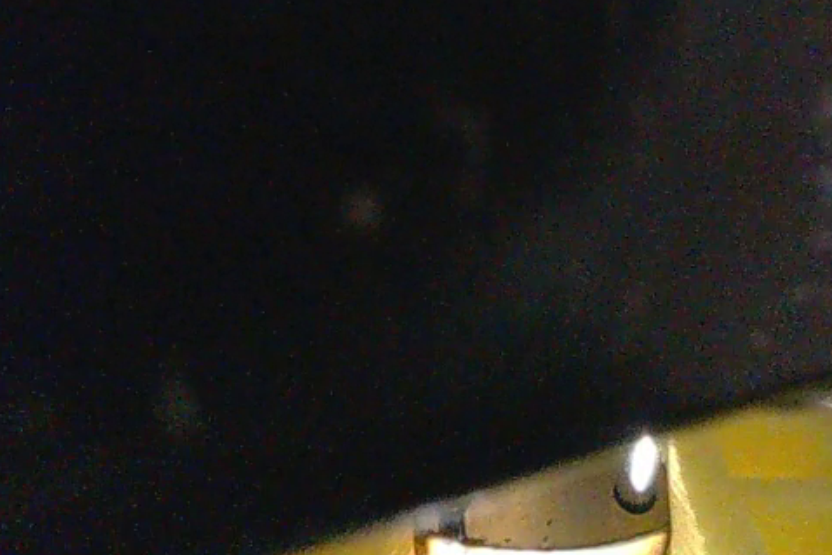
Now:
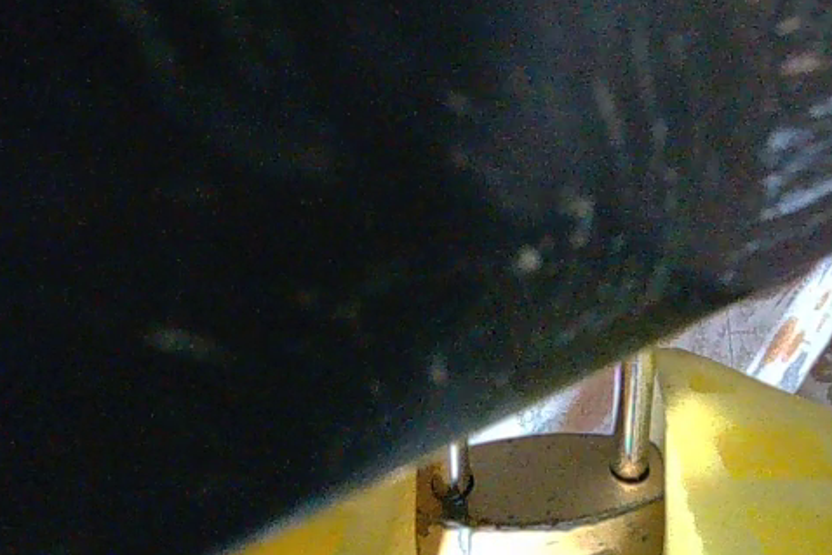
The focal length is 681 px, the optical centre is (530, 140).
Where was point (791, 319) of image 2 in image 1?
out of view
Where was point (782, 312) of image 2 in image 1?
out of view
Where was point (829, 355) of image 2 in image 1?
out of view
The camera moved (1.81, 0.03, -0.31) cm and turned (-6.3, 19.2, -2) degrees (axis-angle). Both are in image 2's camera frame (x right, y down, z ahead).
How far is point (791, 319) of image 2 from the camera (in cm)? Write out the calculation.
Same point in image 1: out of view, so can't triangulate
Estimated depth ≈ 44.7 cm
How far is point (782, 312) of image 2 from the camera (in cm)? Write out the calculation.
Same point in image 1: out of view, so can't triangulate
Estimated depth ≈ 42.4 cm
